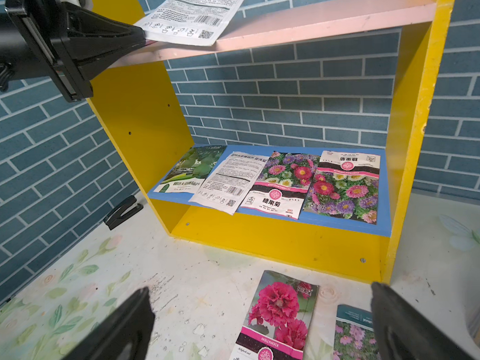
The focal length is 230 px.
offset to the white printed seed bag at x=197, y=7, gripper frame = 7.9 cm left; 12.4 cm up; 29.7 cm forward
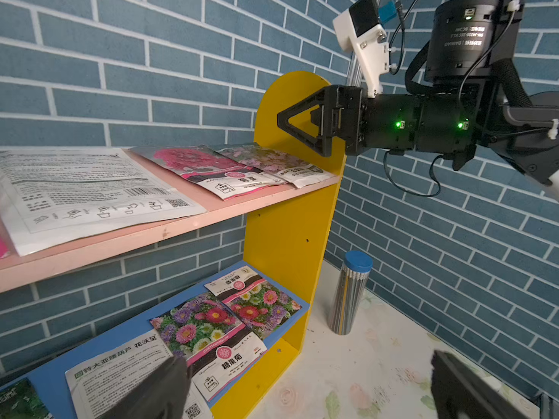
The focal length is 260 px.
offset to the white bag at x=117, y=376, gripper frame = 25.2 cm left; 24.3 cm down; 14.8 cm forward
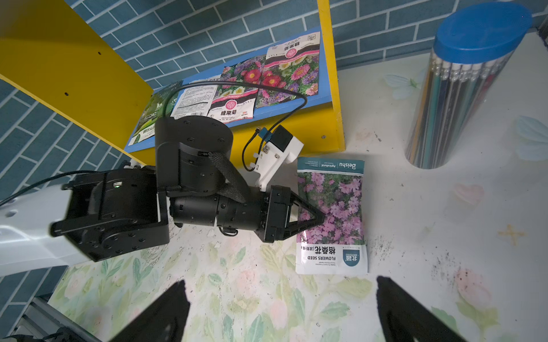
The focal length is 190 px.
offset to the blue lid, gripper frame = 19.6 cm right; 12.3 cm up; 16.3 cm forward
